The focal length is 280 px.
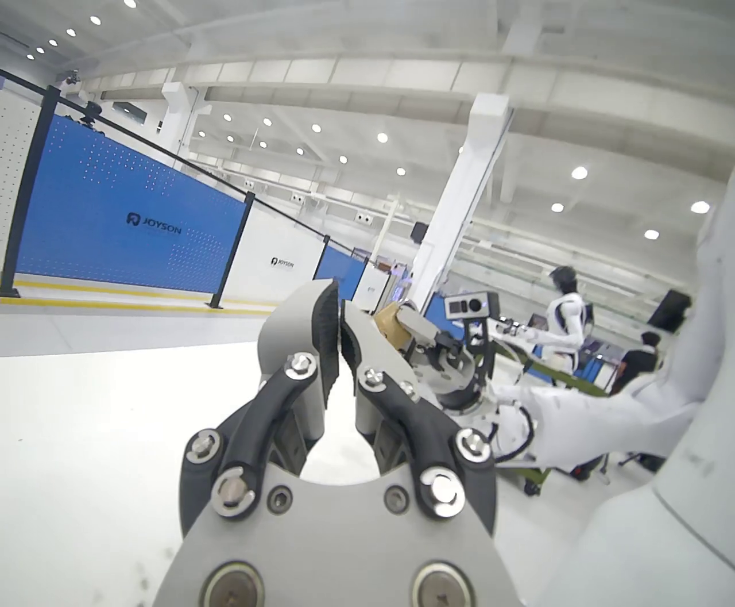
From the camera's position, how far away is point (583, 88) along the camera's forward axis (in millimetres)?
3933

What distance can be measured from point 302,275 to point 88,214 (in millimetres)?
2332

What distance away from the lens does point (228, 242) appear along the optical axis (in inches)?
99.57

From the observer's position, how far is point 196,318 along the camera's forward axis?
2191 millimetres

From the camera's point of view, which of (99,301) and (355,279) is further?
(355,279)

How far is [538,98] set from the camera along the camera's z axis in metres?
4.208

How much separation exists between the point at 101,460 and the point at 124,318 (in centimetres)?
188.0

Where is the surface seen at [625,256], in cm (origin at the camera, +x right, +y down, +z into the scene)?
(599.2, -109.1, 554.7)

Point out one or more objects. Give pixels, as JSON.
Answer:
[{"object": "lock", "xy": [388, 329]}]

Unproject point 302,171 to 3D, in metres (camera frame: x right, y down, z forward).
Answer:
(-1.297, -3.874, 7.770)

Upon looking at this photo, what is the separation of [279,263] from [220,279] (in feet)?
2.537

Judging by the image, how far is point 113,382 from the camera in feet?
1.256

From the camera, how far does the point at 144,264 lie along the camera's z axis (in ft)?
6.583

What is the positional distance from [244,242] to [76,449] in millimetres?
2657

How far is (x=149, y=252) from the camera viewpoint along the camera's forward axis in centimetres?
200.6

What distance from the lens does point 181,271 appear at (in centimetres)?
227.0

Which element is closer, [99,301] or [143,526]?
[143,526]
